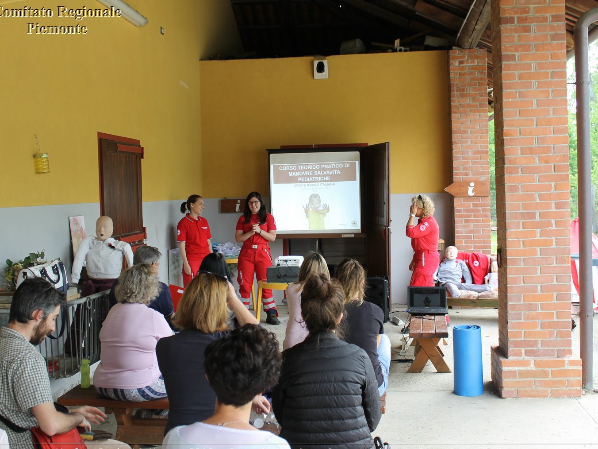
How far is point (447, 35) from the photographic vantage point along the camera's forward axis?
921cm

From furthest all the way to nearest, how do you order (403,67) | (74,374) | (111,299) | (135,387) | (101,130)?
1. (403,67)
2. (101,130)
3. (74,374)
4. (111,299)
5. (135,387)

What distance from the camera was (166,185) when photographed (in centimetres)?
754

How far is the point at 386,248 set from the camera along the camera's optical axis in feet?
24.9

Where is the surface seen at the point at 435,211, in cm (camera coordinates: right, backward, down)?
(202, -878, -19)

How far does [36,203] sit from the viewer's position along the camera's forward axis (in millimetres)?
4598

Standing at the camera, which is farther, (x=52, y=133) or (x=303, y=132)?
(x=303, y=132)

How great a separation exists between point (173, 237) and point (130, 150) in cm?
179

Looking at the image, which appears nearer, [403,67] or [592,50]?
[592,50]

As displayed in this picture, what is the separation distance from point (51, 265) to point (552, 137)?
3.89 meters

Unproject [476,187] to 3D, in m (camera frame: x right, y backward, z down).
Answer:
(2.52, -8.40, -0.52)

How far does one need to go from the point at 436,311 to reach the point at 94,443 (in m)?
3.48

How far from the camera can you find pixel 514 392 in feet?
14.6

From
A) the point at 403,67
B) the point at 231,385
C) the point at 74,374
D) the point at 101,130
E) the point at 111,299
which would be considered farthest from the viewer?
the point at 403,67

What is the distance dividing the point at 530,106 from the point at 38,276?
3.78 meters

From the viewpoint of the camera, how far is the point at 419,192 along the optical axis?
28.7 feet

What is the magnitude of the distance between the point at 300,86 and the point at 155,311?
633 cm

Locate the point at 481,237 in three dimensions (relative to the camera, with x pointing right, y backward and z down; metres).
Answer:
(2.64, -8.56, 0.19)

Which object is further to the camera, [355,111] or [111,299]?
[355,111]

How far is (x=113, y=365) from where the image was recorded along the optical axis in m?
3.06

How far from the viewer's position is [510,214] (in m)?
4.46

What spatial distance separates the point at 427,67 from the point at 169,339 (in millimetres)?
7184

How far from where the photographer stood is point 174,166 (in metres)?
7.82
